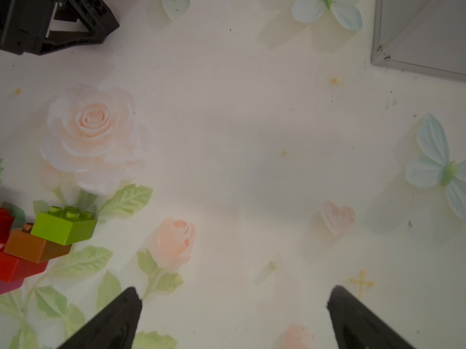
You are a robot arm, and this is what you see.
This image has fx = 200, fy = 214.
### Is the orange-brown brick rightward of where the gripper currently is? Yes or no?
No.

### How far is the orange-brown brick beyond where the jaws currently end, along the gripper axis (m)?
0.062

